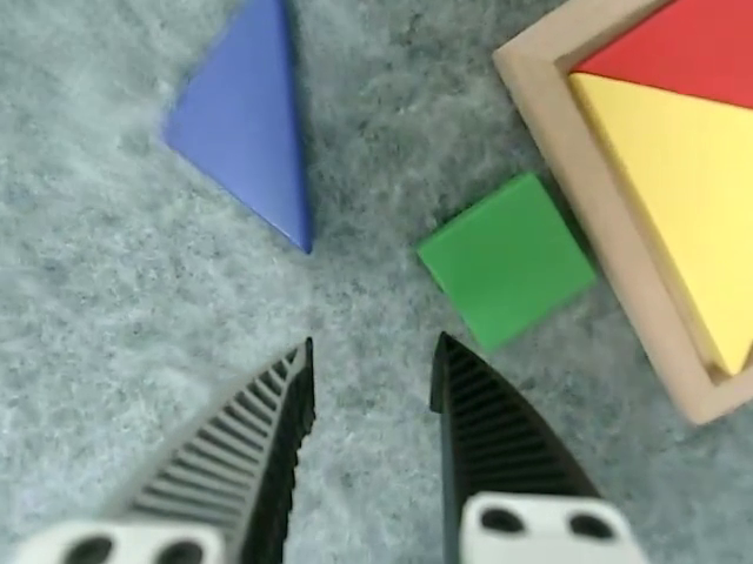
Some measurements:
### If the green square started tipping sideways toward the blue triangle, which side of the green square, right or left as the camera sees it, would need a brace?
left

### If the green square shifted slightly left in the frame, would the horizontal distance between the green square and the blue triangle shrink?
yes

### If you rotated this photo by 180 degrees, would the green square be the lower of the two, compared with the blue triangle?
no

